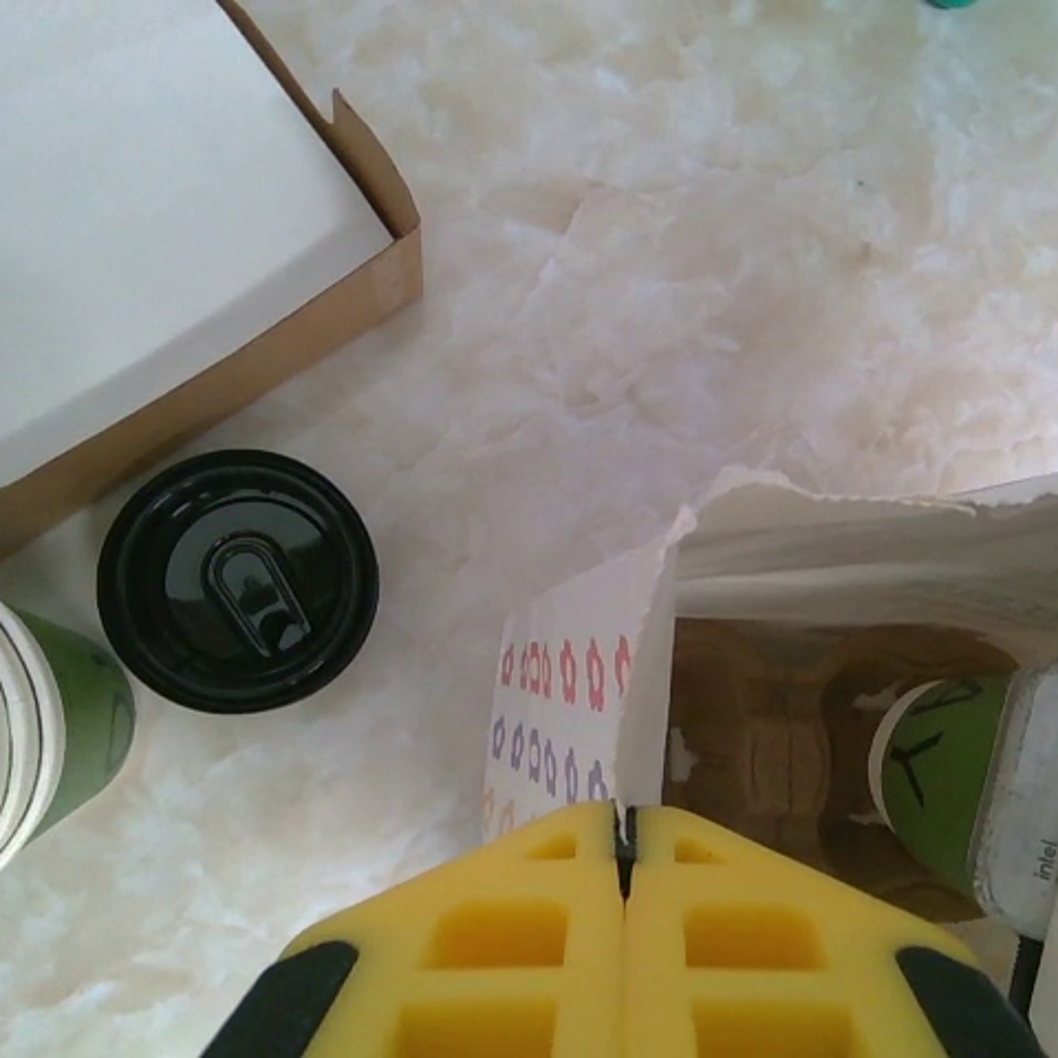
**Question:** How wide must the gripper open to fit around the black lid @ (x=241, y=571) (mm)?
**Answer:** 90 mm

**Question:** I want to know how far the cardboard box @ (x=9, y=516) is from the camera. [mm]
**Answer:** 281 mm

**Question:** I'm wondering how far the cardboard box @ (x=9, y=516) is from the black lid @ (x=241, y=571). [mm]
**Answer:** 73 mm

